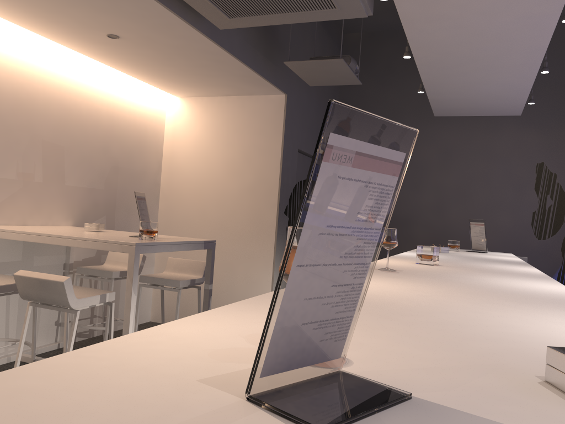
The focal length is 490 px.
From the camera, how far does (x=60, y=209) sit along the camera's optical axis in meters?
4.35

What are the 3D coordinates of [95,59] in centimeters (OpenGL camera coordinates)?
(-168, 137, -438)

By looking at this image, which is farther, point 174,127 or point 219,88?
point 174,127

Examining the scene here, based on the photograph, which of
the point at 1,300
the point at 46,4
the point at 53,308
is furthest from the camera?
the point at 1,300

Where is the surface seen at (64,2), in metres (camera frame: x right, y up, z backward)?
(-1.41, 1.36, -3.18)

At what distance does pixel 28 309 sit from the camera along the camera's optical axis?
3.03m

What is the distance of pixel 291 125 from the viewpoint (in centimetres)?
532

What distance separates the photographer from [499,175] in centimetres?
620

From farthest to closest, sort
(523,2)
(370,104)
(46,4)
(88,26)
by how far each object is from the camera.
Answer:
(370,104) > (88,26) > (46,4) > (523,2)

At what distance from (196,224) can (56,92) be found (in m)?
1.99

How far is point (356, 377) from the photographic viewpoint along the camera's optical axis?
641mm

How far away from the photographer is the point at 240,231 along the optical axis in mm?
5282

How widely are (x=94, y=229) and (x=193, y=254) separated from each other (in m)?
1.71

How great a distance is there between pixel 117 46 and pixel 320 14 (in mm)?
1825

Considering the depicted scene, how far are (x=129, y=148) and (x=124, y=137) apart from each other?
0.14m

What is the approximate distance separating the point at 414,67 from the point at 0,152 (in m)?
5.11

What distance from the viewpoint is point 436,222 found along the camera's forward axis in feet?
21.2

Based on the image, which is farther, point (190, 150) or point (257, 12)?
point (190, 150)

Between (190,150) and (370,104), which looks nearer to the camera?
(190,150)

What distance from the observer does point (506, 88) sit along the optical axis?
4.36 m

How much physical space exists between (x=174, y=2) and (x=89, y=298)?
197 cm

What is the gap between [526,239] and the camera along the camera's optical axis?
6060mm

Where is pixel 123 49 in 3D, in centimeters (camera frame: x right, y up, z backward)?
(-132, 134, -406)
